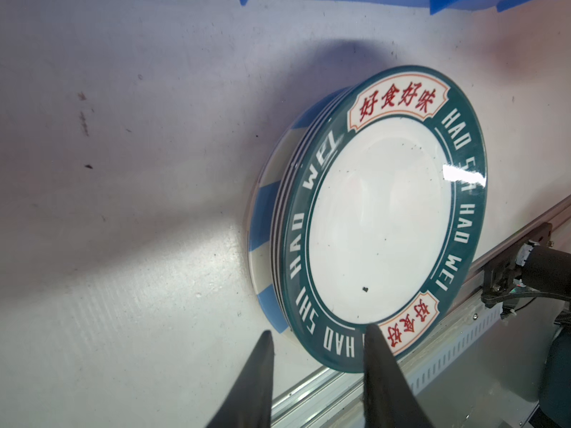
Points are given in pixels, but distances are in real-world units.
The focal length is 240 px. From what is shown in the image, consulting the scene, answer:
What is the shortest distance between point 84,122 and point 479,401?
62.3 cm

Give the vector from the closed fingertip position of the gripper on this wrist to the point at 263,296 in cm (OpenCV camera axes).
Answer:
(-2.1, 0.0, 6.3)

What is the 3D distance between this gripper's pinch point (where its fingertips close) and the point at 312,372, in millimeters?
145

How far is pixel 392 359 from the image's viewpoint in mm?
76

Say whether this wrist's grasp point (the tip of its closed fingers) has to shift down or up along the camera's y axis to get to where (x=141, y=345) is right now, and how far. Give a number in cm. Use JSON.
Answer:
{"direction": "down", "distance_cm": 2.3}

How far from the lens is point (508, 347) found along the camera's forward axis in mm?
415

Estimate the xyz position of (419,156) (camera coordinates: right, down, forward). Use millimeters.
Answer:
(101, -41, 172)

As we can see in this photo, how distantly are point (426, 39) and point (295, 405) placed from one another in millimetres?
312

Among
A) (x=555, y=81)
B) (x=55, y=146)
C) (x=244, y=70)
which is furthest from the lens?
(x=555, y=81)

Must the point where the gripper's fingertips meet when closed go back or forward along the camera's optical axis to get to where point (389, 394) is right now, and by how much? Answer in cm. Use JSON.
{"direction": "back", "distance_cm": 3.1}

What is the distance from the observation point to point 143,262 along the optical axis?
5.49 inches

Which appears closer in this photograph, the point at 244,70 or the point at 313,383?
the point at 244,70

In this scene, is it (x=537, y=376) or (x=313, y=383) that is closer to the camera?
(x=313, y=383)

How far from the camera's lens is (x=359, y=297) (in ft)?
0.580

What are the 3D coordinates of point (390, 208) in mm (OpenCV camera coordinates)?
(81, -4, 177)

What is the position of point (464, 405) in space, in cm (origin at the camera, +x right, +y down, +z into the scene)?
(29.6, 29.6, 37.6)

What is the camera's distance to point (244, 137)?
5.69 inches

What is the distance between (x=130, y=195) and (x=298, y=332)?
0.113 m

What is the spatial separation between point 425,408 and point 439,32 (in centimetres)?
41.8

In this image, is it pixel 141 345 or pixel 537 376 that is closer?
pixel 141 345

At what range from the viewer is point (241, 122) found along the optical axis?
142mm

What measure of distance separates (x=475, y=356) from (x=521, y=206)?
0.752 feet

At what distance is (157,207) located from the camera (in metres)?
0.136

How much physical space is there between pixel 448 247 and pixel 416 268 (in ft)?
0.116

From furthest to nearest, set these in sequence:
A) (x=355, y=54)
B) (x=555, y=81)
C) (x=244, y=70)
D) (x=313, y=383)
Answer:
(x=555, y=81) → (x=313, y=383) → (x=355, y=54) → (x=244, y=70)

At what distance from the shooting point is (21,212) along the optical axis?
0.377 feet

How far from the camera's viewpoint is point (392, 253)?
18.8 cm
